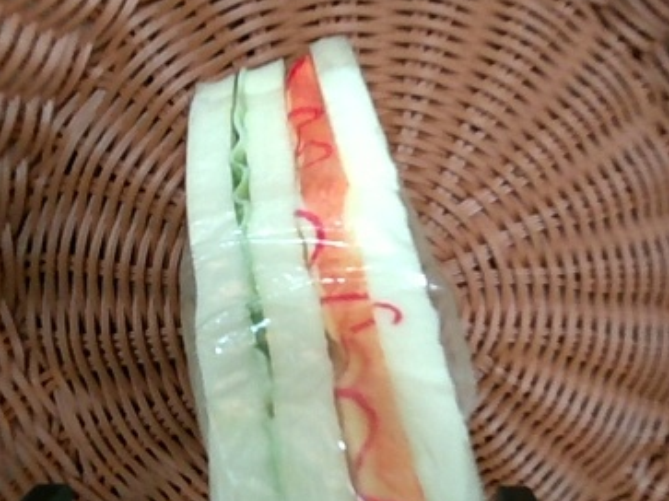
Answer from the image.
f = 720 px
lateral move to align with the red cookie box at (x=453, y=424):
Not in this picture.
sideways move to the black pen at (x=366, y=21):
Not in the image.
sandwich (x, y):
(x=310, y=391)
